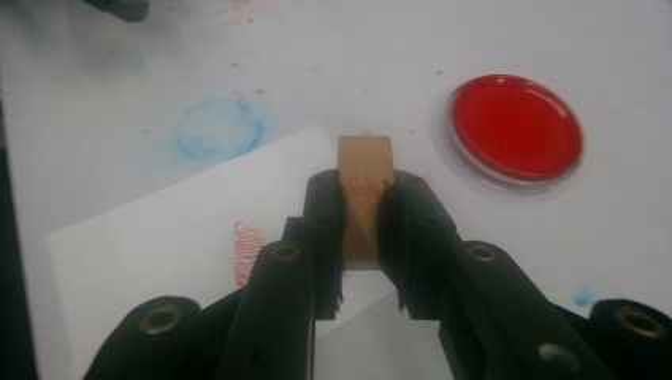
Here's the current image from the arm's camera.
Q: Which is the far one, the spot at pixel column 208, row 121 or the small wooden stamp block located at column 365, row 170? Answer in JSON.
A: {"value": "spot at pixel column 208, row 121"}
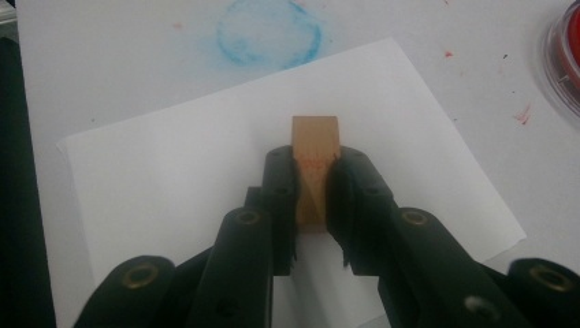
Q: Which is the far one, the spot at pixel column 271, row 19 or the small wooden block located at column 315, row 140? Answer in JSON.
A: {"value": "spot at pixel column 271, row 19"}
